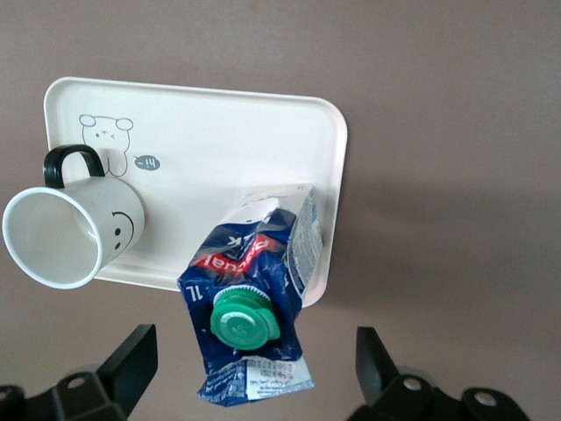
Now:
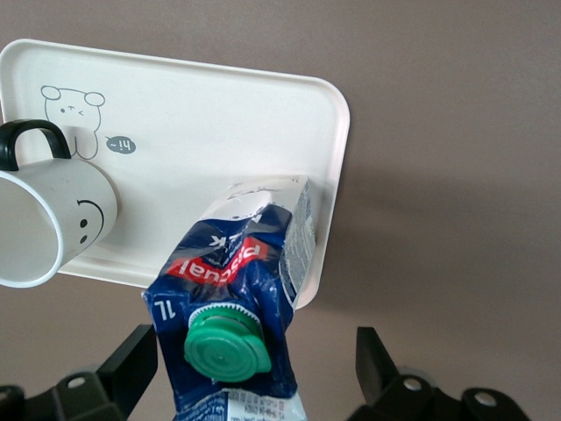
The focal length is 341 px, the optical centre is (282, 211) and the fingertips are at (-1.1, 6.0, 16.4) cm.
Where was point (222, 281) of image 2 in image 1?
[239, 270]
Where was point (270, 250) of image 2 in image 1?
[277, 244]
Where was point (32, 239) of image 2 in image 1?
[74, 246]
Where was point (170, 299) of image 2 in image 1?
[198, 284]
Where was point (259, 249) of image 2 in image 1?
[267, 243]
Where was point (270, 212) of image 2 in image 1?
[277, 215]
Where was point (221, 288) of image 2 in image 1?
[238, 275]
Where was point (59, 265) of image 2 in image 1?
[98, 268]
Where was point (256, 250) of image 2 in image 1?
[265, 243]
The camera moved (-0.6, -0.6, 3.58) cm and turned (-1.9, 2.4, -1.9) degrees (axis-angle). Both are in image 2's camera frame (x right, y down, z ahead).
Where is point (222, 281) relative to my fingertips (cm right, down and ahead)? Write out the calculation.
Match in image 1: (239, 270)
Lens distortion: small
With the camera's turn undone = (239, 270) rotated by (1.9, -2.4, 1.9) degrees = (223, 257)
Parallax in y = 257 - 281 = -24 px
Pixels from centre = 257 - 211 = 46 px
Depth = (focal length × move down - pixels from centre × move ahead) / parallax = (341 × (-0.6) - 46 × 3.58) / (-24) = (-204.6 - 164.68) / (-24) = -369.28 / (-24) = 15.4 cm
Right of the camera = (x - centre x) × depth / focal length = (222 - 282) × 15.4 / 341 = -2.7 cm
Down from the camera = (y - centre y) × depth / focal length = (281 - 211) × 15.4 / 341 = 3.2 cm
Offset = (right, down, depth) - fingertips = (-2.7, 3.2, 15.4) - (-1.1, 6.0, 16.4) = (-1.6, -2.8, -1.0) cm
Would closing now pinch that exact spot? no
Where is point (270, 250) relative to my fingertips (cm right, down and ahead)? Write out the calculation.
Match in image 1: (277, 244)
Lens distortion: small
With the camera's turn undone = (277, 244) rotated by (1.9, -2.4, 1.9) degrees = (262, 232)
Parallax in y = 232 - 250 = -18 px
Pixels from centre = 232 - 211 = 21 px
Depth = (focal length × move down - pixels from centre × move ahead) / parallax = (341 × (-0.6) - 21 × 3.58) / (-18) = (-204.6 - 75.18) / (-18) = -279.78 / (-18) = 15.5 cm
Right of the camera = (x - centre x) × depth / focal length = (270 - 282) × 15.5 / 341 = -0.5 cm
Down from the camera = (y - centre y) × depth / focal length = (250 - 211) × 15.5 / 341 = 1.8 cm
Offset = (right, down, depth) - fingertips = (-0.5, 1.8, 15.5) - (-1.1, 6.0, 16.4) = (0.6, -4.2, -0.9) cm
Would closing now pinch that exact spot? no
